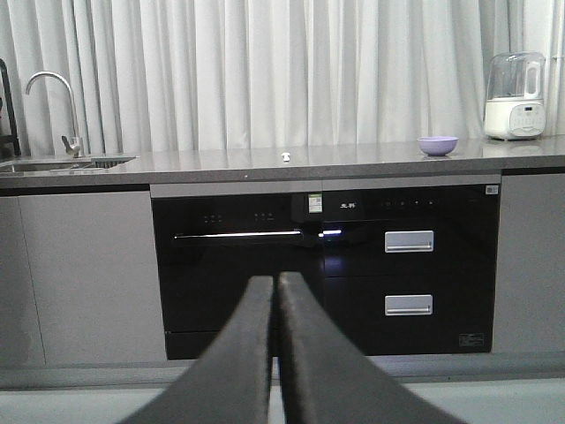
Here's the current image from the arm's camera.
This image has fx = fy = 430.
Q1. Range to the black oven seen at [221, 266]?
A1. 154 cm.

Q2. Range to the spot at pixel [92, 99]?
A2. 207 cm.

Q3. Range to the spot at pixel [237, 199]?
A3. 149 cm.

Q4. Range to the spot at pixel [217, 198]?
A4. 149 cm.

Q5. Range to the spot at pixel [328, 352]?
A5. 8 cm.

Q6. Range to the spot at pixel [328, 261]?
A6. 153 cm.

